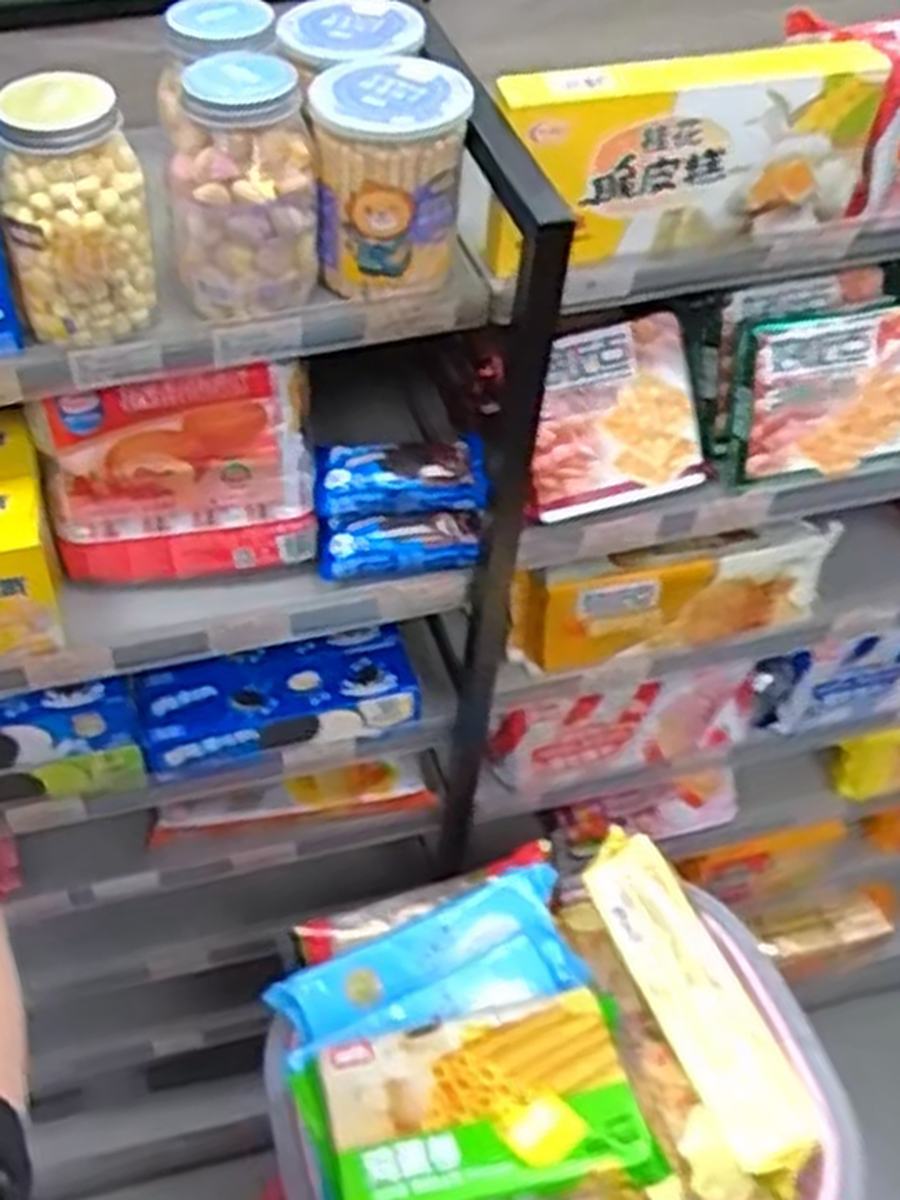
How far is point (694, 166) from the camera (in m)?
0.65
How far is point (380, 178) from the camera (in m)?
0.62
